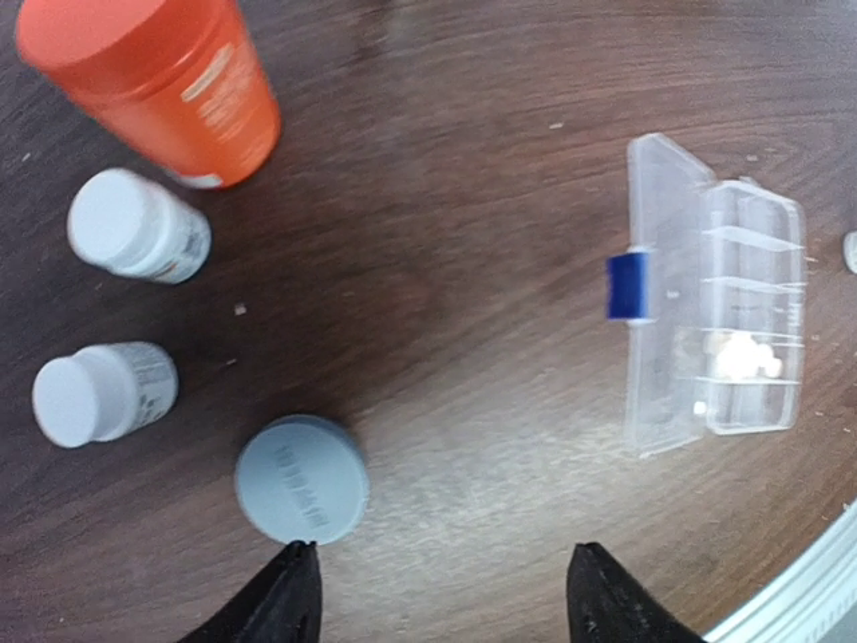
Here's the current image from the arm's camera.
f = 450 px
Holding the gripper still, which way must the orange bottle @ (165, 73) be shifted, right or left as the camera sees it, to end up at the gripper?
[1] right
[2] left
1
If a robot asked for the rightmost of the orange bottle @ (165, 73) and the grey cap @ (301, 478) picked the orange bottle @ (165, 73), did it make a mistake?
[1] yes
[2] no
1
Suppose the small white bottle @ (105, 391) gets bumped rightward in the photo. Does that move it toward the centre?
[1] yes
[2] no
1
False or true: from the camera, it is false that the grey cap @ (301, 478) is right of the small white bottle @ (105, 391)?
[1] true
[2] false
2
In a top-to-bottom list of what's in the photo, would the orange bottle @ (165, 73) be placed ahead of the small white bottle @ (105, 391)?
[1] no
[2] yes
2
